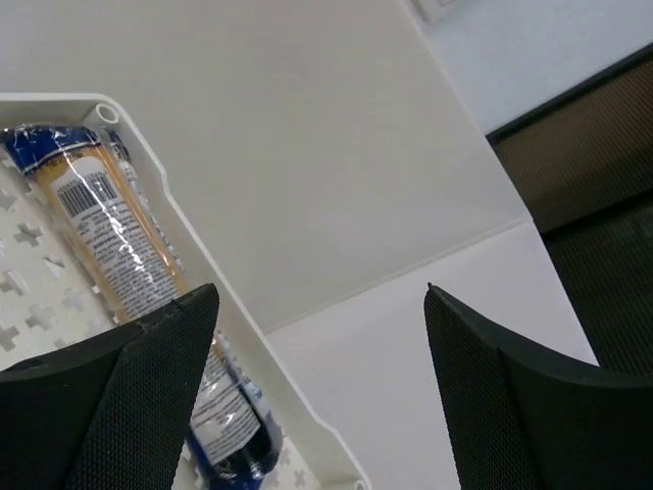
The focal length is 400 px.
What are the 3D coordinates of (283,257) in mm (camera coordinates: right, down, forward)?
(-78, 23, 595)

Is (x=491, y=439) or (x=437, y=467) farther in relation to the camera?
(x=437, y=467)

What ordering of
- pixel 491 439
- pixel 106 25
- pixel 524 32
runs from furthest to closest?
pixel 524 32
pixel 106 25
pixel 491 439

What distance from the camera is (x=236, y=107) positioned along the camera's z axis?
1.351 feet

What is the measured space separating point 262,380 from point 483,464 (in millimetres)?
262

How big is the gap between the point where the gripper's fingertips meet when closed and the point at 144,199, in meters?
0.210

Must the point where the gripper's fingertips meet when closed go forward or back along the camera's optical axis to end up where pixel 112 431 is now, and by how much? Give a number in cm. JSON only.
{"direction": "back", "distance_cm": 6.8}

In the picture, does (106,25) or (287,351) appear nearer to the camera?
(106,25)

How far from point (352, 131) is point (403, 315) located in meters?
0.285

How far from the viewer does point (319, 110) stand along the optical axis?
41.7 cm

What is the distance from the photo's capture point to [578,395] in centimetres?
5.4

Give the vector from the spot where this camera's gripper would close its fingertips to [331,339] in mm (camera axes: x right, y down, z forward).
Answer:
(-1, 139, 503)

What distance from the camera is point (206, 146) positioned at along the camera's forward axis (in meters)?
0.447

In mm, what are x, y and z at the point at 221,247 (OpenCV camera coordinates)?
(-165, 8, 581)

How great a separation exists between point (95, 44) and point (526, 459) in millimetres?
445

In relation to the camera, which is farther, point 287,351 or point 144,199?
point 287,351

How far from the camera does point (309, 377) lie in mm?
641

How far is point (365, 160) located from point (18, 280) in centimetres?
34.1

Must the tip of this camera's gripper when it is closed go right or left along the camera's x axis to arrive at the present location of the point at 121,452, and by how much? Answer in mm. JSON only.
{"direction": "left", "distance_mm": 40}

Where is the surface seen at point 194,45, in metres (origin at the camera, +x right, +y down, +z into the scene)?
(-0.130, -0.181, 0.365)

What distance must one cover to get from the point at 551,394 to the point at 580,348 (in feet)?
1.421

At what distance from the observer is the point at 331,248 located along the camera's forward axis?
0.580 meters

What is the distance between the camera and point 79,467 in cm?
7.2

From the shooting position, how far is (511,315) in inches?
19.07

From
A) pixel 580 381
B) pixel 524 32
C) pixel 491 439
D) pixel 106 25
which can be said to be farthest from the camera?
pixel 524 32

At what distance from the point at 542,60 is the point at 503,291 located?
0.270 m

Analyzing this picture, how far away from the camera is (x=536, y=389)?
0.215 feet
